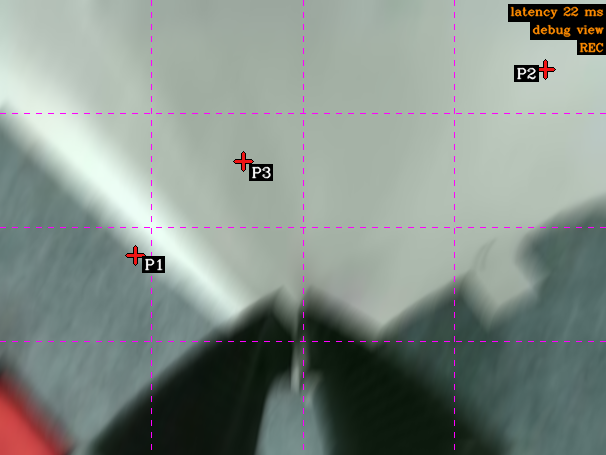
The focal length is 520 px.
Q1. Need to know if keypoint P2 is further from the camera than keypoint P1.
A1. No

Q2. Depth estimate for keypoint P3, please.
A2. ~15.0 cm

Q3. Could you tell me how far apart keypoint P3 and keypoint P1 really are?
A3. ~5.1 cm

